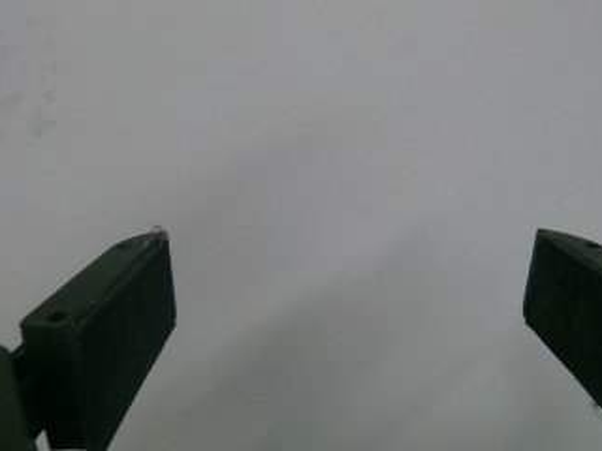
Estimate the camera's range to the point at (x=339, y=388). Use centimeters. 12.6
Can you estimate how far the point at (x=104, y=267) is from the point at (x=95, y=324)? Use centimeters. 1.5
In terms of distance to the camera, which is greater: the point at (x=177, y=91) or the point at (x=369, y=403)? point at (x=177, y=91)
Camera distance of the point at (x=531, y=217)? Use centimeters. 15.4
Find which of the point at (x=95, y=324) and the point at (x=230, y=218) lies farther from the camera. point at (x=230, y=218)
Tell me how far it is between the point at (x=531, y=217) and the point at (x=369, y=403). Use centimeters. 9.4
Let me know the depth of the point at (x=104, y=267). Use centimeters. 7.7
